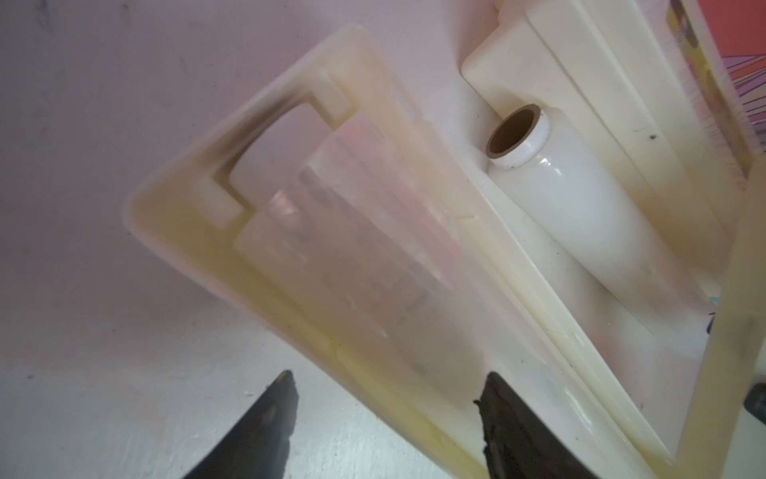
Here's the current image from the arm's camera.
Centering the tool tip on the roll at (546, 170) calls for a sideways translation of 0.10 m to the right.
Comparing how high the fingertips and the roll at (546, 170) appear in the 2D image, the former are lower.
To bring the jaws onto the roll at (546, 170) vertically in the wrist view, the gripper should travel 0.05 m up.
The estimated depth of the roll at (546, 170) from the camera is 0.16 m.
